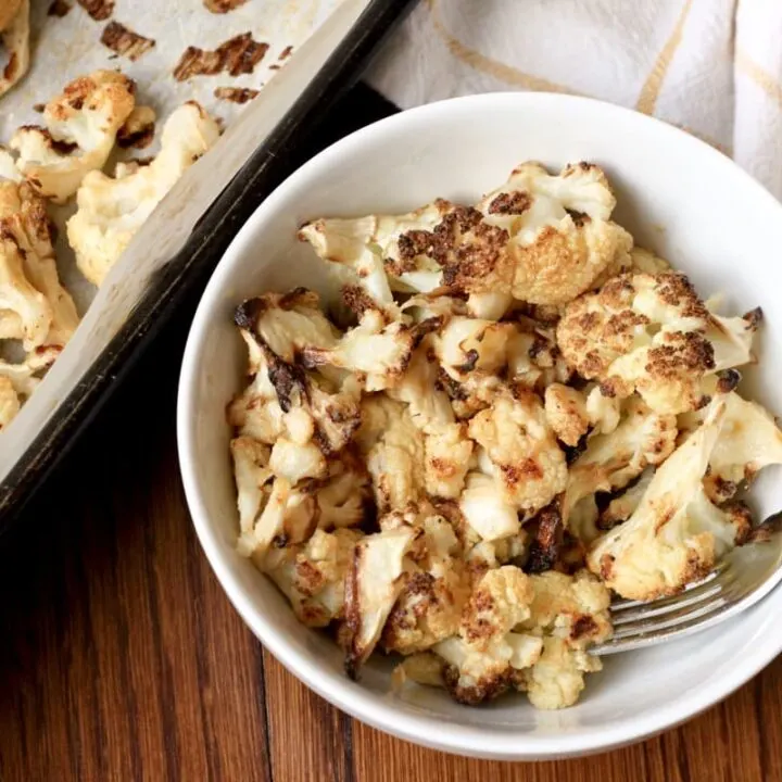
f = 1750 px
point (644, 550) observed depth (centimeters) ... 45.4
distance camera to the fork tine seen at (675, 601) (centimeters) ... 46.4
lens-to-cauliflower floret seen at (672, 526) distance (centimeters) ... 45.5
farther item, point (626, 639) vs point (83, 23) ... point (83, 23)
